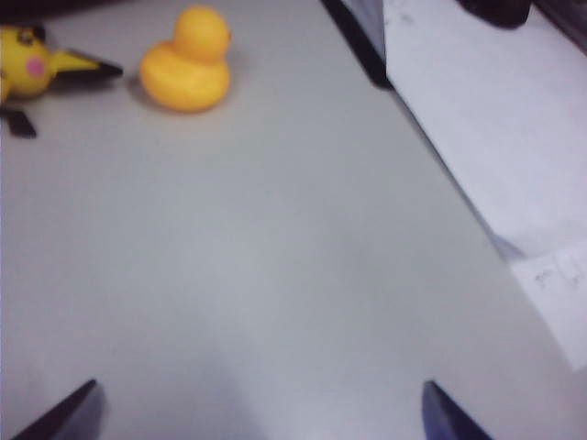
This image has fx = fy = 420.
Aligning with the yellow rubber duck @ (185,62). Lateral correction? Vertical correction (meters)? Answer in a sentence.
Shift 0.050 meters left and 0.047 meters up.
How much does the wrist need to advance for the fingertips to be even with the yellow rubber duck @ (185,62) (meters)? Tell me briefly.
0.156 meters.
